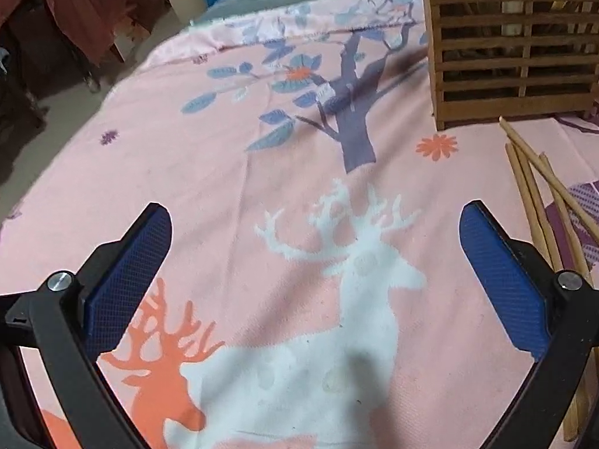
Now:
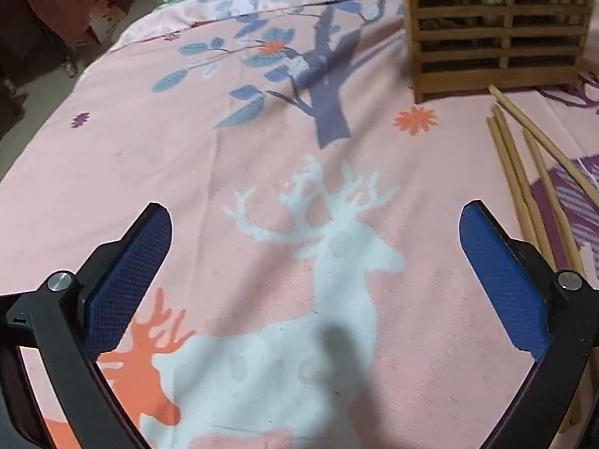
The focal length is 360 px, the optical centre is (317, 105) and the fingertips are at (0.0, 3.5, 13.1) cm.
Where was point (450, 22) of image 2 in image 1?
[472, 52]
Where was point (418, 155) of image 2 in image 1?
[440, 180]
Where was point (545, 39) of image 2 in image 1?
[561, 68]
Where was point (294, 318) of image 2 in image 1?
[320, 331]
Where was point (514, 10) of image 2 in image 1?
[532, 40]
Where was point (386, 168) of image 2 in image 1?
[410, 192]
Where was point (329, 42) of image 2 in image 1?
[355, 70]
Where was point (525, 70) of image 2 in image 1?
[542, 98]
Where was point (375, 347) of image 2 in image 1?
[396, 360]
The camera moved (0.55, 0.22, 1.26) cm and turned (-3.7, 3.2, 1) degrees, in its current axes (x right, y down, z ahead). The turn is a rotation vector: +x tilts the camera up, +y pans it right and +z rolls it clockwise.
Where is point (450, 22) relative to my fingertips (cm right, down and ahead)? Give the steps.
Same point in image 1: (472, 52)
Lens distortion: too large to triangulate
Estimated depth ≈ 22.7 cm
Right of the camera ≈ 9.0 cm
Down from the camera ≈ -5.6 cm
Offset = (right, down, depth) - fingertips = (9.0, -5.6, 22.7) - (0.0, 3.5, 13.1) = (9.0, -9.1, 9.6) cm
Would the fingertips close on that exact spot? no
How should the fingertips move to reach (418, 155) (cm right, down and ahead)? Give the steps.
Same point in image 1: (440, 180)
Lens distortion: small
Corrected for the turn = (440, 180) rotated by (3.7, -3.2, -1) degrees = (418, 153)
Shift in y = 153 - 155 = -2 px, too small to triangulate
Estimated depth ≈ 22.1 cm
Right of the camera ≈ 6.5 cm
Down from the camera ≈ 3.2 cm
Offset = (right, down, depth) - fingertips = (6.5, 3.2, 22.1) - (0.0, 3.5, 13.1) = (6.5, -0.3, 9.0) cm
Would the fingertips close on that exact spot? no
